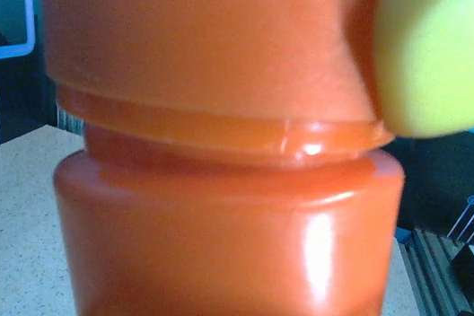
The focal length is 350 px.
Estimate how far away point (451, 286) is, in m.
0.53
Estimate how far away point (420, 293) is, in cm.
53.2
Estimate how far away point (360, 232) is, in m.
0.05
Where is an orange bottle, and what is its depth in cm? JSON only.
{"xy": [229, 197], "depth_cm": 4.3}
